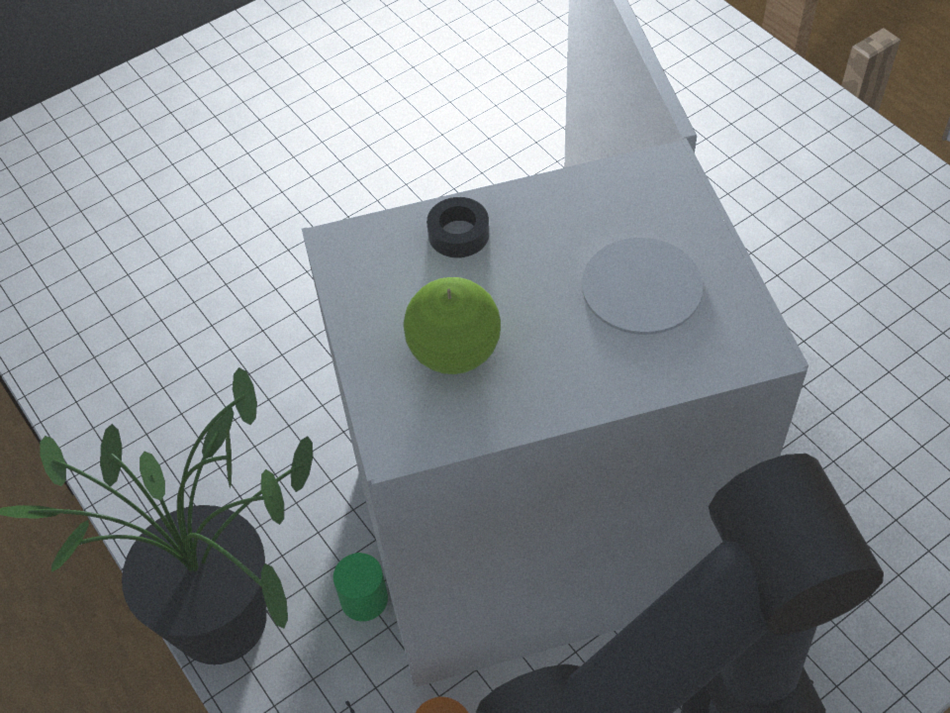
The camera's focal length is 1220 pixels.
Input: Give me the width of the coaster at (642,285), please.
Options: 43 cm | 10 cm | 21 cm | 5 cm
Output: 10 cm
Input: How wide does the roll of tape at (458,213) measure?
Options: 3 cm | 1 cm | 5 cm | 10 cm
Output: 5 cm
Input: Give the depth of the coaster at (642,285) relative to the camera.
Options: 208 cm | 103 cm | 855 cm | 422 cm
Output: 103 cm
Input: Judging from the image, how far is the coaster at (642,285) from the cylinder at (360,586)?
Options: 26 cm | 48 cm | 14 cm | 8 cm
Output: 48 cm
